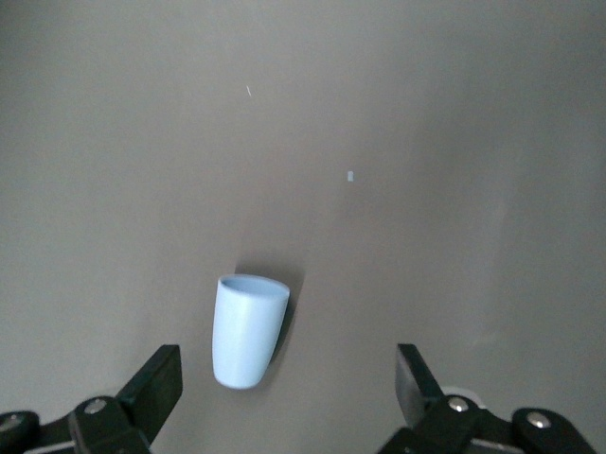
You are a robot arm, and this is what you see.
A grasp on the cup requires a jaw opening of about 7.3 centimeters.
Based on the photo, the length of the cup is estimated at 12.5 centimeters.
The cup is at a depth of 37.7 centimeters.
